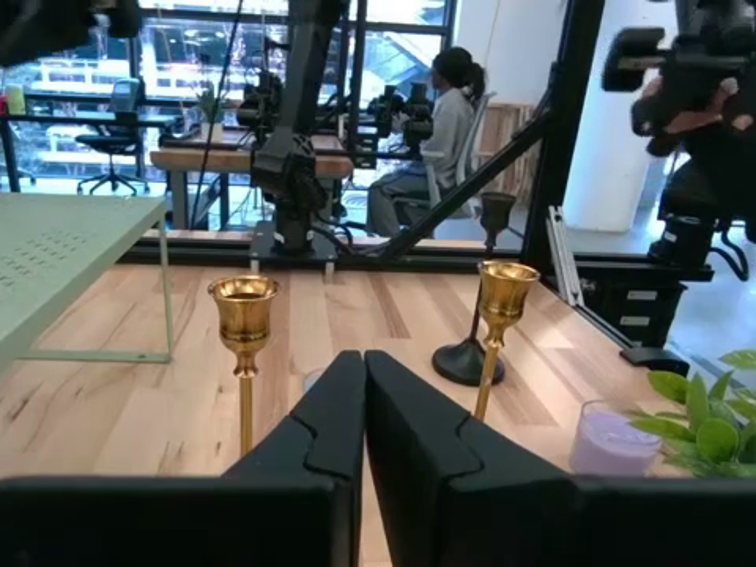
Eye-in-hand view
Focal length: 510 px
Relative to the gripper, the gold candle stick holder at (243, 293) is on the left.
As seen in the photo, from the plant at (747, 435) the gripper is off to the left.
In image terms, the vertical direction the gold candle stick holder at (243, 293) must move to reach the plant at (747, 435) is down.
